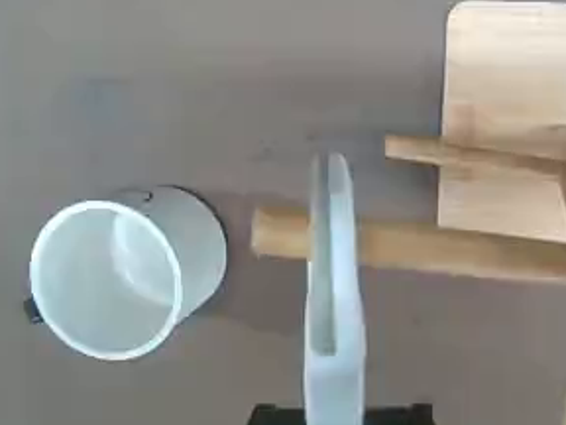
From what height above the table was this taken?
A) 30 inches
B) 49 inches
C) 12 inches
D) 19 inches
D) 19 inches
